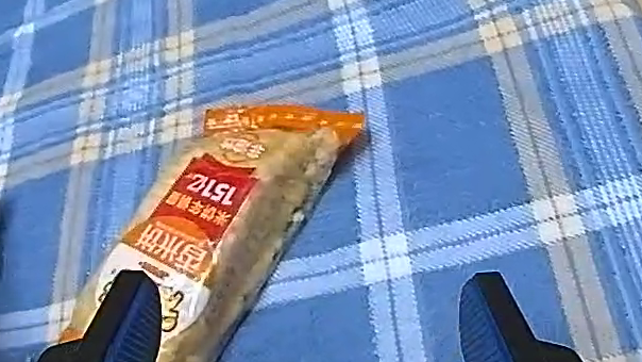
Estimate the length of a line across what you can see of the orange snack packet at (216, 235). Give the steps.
True size ~ 4.2 cm
Edge pixels: (148, 191), (271, 270)
Apparent size = sqrt((271 - 148)**2 + (270 - 191)**2) = 146 px
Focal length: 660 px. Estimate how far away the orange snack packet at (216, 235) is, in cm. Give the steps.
Distance = focal length * true size / apparent size = 660 * 4.2 / 146 = 19.0 cm
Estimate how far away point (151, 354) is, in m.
0.11
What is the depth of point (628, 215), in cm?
15.8
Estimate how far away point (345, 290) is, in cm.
17.1
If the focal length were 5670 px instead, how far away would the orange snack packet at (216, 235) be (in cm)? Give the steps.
Distance = focal length * true size / apparent size = 5670 * 4.2 / 146 = 163.1 cm
